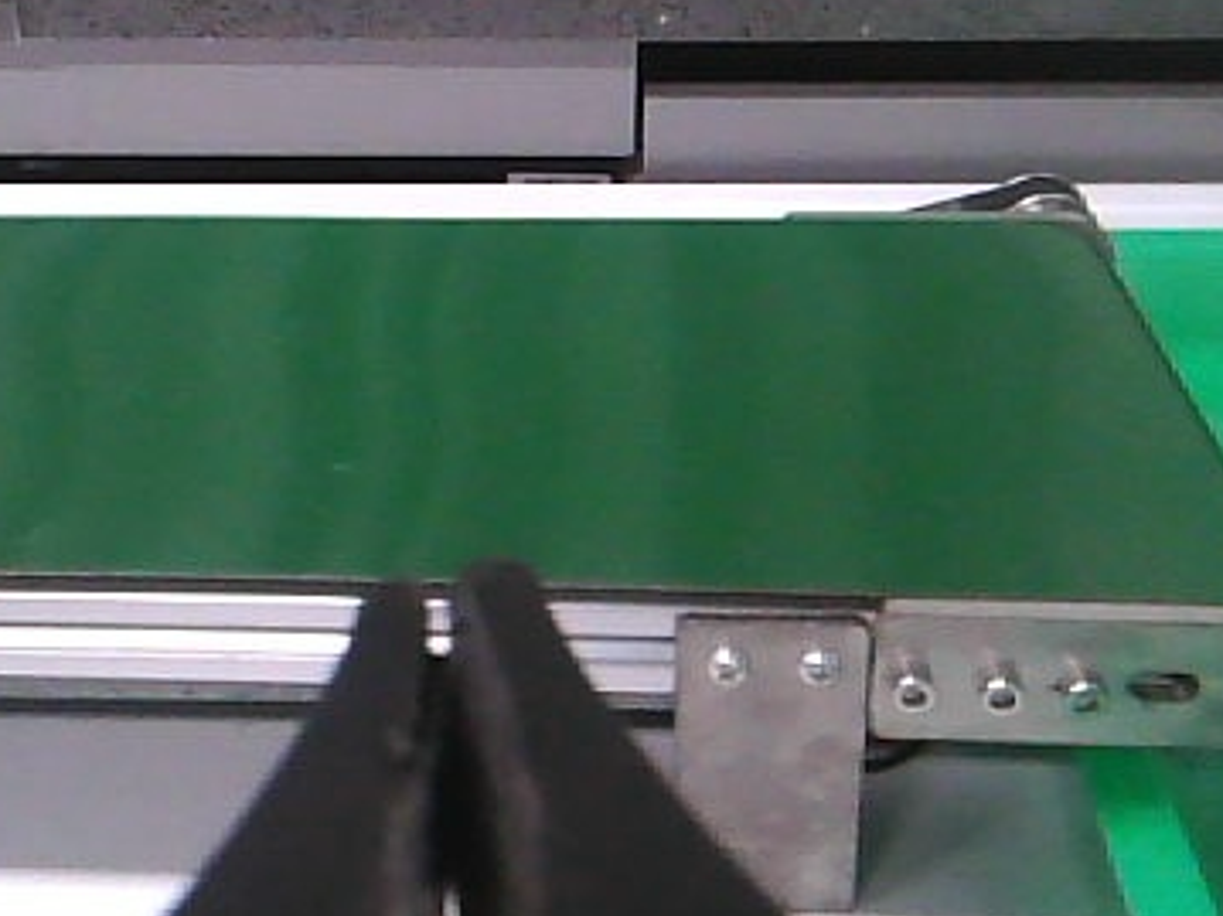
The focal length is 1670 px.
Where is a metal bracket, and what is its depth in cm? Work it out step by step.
Pixel: (771, 689)
Endpoints: (679, 762), (863, 762)
Span in the image = 863 - 679 = 184 px
Actual span ≈ 3.3 cm
Distance from the camera = focal length · actual span / span in the image = 1670 · 3.3 / 184 = 30.0 cm
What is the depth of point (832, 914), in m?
0.320
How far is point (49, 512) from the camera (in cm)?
32.3
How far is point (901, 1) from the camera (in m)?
0.566
